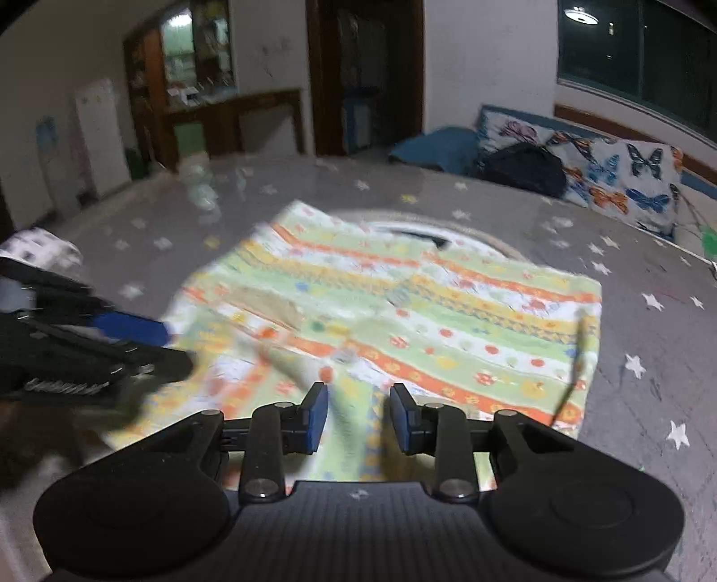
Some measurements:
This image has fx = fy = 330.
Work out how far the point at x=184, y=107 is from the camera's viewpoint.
174.5 centimeters
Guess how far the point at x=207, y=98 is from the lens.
187.1 centimeters
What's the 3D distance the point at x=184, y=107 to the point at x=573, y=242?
241.5 centimeters
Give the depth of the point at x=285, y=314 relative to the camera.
24.3 centimeters
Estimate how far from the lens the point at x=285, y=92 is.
195.1 centimeters
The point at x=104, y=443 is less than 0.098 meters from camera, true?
No
